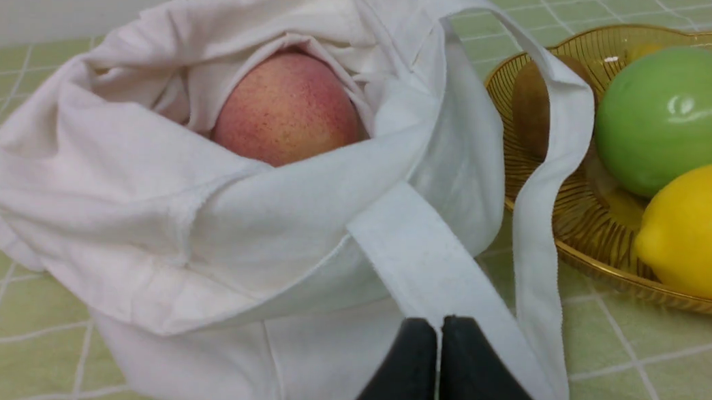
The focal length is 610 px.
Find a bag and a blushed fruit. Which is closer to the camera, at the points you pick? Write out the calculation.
Bag: pixel (191, 216), depth ≈ 17.9 cm
Blushed fruit: pixel (287, 107), depth ≈ 31.0 cm
Compare the depths: 17.9 < 31.0
Closer: bag
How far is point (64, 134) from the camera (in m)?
0.227
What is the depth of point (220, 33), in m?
0.309
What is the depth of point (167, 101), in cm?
29.1
